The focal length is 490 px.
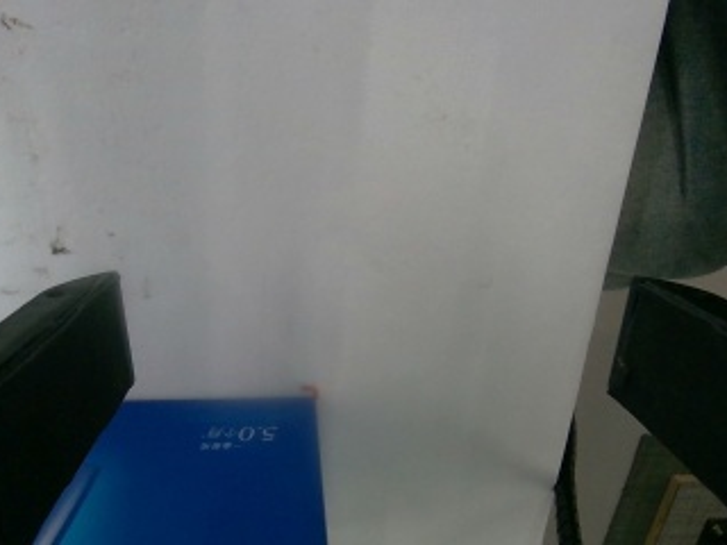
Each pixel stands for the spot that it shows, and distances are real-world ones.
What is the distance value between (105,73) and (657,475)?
4.989 ft

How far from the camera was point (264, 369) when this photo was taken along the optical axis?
0.796ft

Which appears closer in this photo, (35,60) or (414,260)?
(35,60)

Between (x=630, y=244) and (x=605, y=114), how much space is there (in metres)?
0.189

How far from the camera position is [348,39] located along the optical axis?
0.195 m

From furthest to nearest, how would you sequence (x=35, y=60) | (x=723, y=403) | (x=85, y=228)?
(x=85, y=228)
(x=35, y=60)
(x=723, y=403)

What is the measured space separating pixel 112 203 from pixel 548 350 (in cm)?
22.3

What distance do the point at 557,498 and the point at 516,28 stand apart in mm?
260

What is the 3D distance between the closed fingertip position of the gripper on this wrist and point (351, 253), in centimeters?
11.5

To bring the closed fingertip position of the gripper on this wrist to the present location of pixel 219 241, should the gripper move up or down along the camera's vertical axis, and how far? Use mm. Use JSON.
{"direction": "up", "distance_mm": 21}

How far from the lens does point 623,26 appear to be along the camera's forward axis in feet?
0.687

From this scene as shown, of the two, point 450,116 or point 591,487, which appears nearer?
point 450,116

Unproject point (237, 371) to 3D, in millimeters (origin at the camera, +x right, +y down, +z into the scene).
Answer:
(-63, 49, 241)

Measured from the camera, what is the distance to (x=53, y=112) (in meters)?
0.186

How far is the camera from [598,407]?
46.90 inches

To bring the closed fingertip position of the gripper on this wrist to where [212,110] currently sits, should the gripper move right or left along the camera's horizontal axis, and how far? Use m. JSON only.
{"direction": "left", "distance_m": 0.061}

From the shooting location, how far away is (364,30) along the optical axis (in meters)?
0.194

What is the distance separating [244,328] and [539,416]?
168 millimetres

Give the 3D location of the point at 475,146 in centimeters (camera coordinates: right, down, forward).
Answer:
(4.8, -5.5, 21.8)

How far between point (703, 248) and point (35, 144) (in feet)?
1.428

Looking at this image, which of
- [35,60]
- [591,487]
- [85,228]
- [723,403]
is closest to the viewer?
[723,403]

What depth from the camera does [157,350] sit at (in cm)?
23.1

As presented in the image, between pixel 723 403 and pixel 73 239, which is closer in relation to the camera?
pixel 723 403

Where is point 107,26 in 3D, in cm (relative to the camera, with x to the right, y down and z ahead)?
(-9.7, -9.4, 17.9)

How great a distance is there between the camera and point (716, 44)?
13.38 inches

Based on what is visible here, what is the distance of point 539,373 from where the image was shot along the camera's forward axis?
0.879 ft

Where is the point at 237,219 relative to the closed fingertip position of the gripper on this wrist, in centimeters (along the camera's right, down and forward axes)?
(-5.5, -3.1, 9.9)
